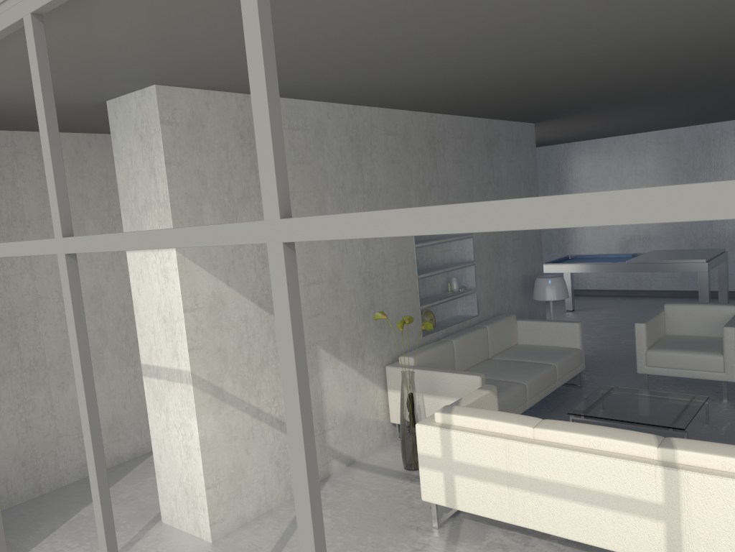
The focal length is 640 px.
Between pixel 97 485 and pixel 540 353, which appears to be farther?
pixel 540 353

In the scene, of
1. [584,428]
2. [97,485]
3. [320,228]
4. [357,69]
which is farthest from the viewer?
[357,69]

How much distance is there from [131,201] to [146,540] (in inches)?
76.1

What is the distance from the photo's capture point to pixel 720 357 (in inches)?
197

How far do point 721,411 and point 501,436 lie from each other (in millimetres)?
2627

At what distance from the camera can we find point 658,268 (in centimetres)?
740

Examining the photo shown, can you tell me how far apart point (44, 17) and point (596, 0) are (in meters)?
2.03

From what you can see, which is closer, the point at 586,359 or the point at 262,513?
the point at 262,513

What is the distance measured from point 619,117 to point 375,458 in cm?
480

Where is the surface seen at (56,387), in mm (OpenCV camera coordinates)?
(-2205, 786, 4511)

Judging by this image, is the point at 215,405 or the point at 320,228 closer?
the point at 320,228

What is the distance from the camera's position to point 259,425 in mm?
3827

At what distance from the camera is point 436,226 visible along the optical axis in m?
1.09

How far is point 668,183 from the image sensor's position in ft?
30.9

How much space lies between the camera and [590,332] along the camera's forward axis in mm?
7825

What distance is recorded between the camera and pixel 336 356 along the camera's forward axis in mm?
4371

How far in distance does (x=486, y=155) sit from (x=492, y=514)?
3685 mm

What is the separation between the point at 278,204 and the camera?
1328mm

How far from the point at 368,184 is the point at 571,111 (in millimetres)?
2597

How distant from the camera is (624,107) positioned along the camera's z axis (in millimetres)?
6145

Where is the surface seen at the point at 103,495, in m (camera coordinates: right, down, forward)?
(-0.85, 0.70, 2.03)

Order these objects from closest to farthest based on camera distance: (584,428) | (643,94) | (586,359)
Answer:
1. (584,428)
2. (643,94)
3. (586,359)

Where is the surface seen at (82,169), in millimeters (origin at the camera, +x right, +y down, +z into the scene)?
(-2086, -776, 4664)
